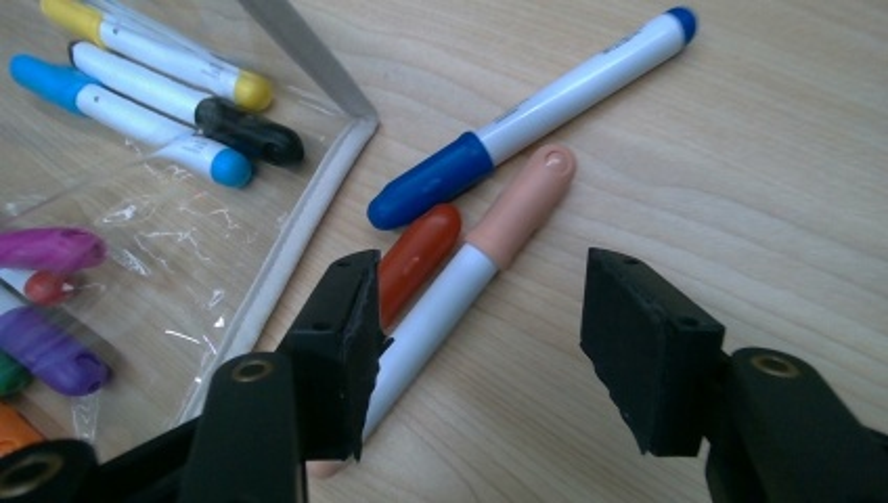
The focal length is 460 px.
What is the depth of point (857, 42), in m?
0.160
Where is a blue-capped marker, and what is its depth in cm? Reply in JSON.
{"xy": [468, 160], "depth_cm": 15.8}
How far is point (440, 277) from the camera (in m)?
0.152
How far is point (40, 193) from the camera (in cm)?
20.2
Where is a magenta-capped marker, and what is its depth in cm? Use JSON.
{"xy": [53, 248], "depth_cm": 17.7}
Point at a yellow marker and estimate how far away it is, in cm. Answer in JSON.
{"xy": [235, 84], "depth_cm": 18.1}
